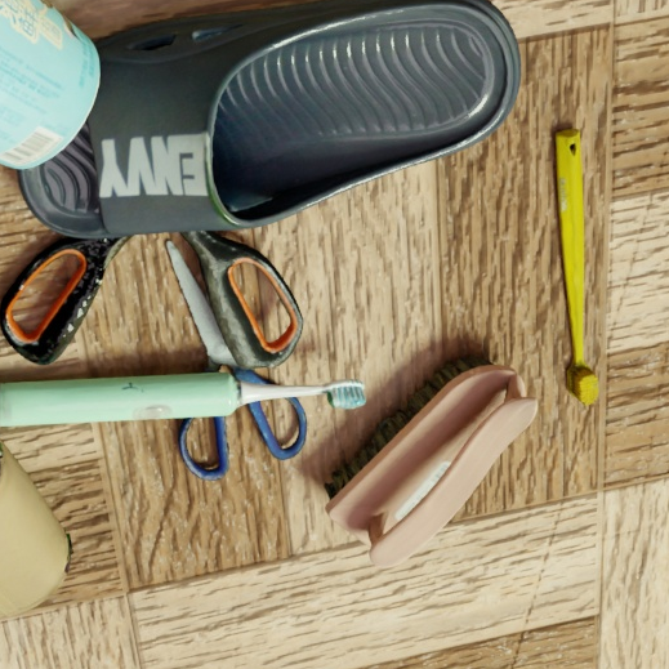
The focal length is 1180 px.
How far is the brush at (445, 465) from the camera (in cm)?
73.9
